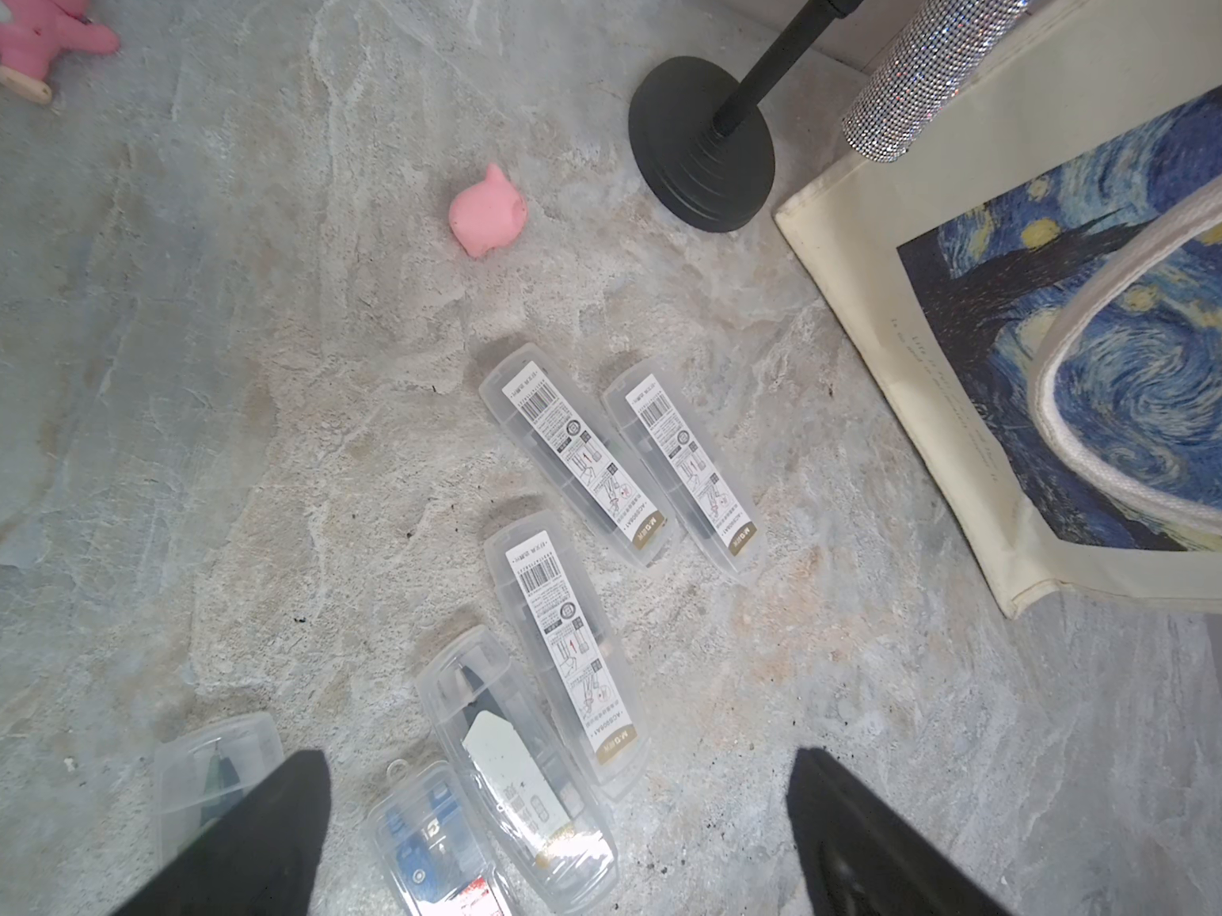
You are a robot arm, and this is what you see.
<question>How much jaw opening does the pink pig toy at <488, 211> require, in cm? No need to be exact.</question>
<answer>approx. 4 centimeters</answer>
<question>the black stand at <699, 135> or the pink pig toy at <488, 211> nearer to camera</question>
<answer>the pink pig toy</answer>
<question>what's the real distance the pink pig toy at <488, 211> to the black stand at <699, 135>
(in cm) No need to be exact.</question>
<answer>approx. 17 centimeters</answer>
